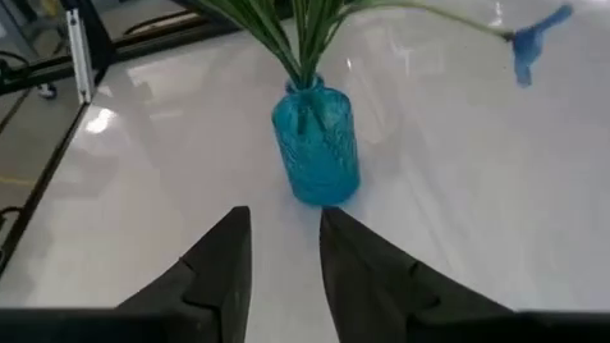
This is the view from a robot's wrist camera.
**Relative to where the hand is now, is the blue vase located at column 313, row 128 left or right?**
Right

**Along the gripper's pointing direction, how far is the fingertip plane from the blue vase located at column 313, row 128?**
213mm

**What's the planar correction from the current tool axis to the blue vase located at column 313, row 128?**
40mm to the right, 38mm down

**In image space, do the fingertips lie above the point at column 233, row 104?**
No

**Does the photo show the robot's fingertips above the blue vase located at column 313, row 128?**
No

